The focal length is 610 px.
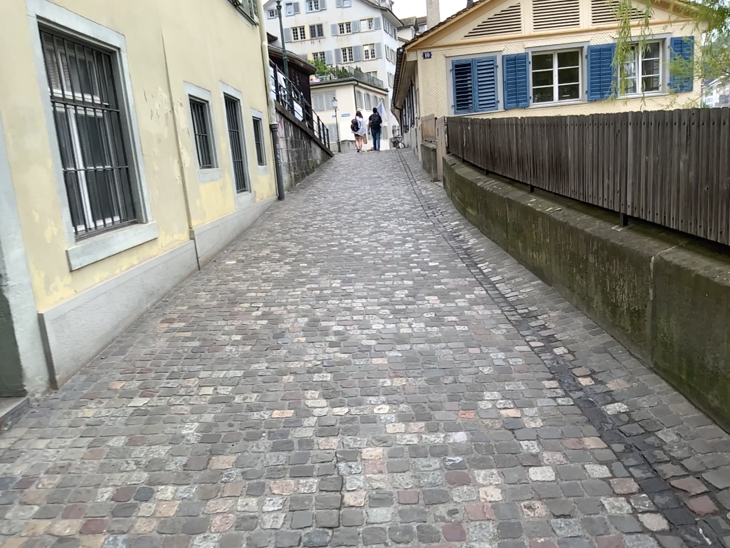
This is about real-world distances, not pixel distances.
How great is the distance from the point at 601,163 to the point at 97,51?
3.84m

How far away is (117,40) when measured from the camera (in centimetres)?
491

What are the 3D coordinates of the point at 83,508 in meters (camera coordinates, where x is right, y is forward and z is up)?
(-1.07, 2.35, -0.90)

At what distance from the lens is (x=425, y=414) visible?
2.97 metres

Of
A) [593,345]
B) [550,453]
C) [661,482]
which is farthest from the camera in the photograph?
[593,345]

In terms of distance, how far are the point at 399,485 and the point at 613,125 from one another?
2471 mm

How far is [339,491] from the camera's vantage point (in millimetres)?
2385

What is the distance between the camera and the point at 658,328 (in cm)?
306

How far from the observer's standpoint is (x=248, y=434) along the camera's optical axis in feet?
9.39

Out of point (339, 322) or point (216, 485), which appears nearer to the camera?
point (216, 485)

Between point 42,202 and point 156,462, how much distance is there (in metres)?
1.73

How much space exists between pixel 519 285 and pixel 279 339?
210 cm

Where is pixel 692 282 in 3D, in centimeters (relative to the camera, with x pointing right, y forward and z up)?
(150, 272, -4)

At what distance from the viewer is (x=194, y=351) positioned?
12.9 ft

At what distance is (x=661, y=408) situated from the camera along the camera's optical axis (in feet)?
9.23

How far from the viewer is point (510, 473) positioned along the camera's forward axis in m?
2.44

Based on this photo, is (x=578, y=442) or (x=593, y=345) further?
(x=593, y=345)

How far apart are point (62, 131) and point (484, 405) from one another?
323 centimetres

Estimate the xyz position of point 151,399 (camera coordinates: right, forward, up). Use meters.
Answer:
(-1.11, 3.26, -0.67)

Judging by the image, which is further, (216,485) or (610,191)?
(610,191)

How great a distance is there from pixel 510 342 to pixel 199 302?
256 cm

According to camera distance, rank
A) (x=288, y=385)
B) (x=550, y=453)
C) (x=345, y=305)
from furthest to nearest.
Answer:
1. (x=345, y=305)
2. (x=288, y=385)
3. (x=550, y=453)

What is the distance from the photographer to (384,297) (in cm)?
492
